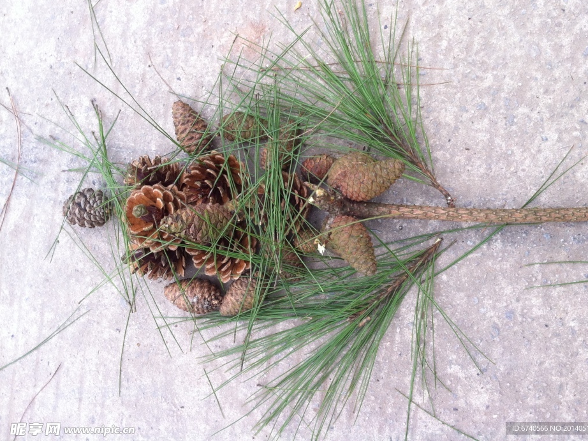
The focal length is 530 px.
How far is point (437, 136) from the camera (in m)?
0.519
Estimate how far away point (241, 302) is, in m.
0.496
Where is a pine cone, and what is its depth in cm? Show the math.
Pixel: (363, 175)
Opposite edges: (328, 177), (403, 172)
Size in the image = √((403 − 328)² + (177 − 172)²) = 75 px
True size ≈ 6.3 cm
Distance = focal length × true size ÷ size in the image = 530 × 6.3 ÷ 75 = 44.5 cm
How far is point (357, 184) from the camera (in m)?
0.450
